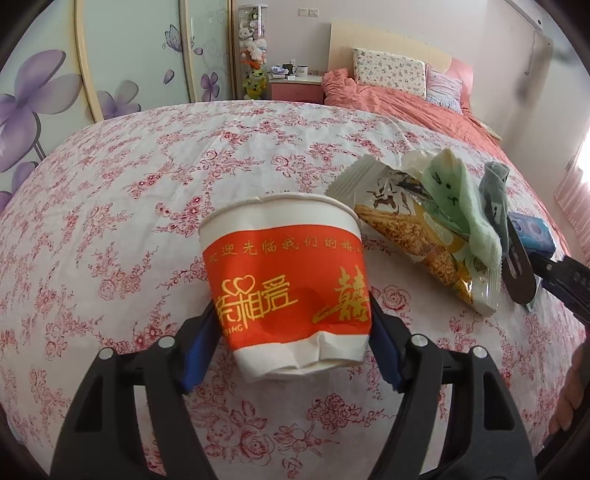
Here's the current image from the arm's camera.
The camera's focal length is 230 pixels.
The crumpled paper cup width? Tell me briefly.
It's about 66 mm across.
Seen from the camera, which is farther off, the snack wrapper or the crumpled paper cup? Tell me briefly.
It would be the snack wrapper.
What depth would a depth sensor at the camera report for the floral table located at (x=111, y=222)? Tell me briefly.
Close to 155 mm.
